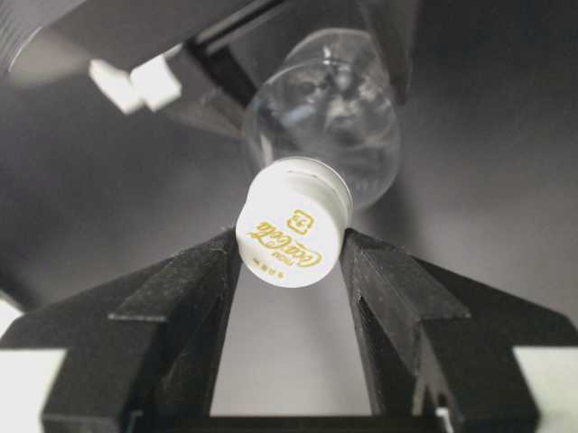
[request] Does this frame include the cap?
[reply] Yes.
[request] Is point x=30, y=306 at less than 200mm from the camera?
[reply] No.
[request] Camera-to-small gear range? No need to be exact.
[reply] I can't find the small gear in this picture.
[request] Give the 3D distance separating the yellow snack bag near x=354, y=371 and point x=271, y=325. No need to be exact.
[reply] This photo doesn't show any yellow snack bag.
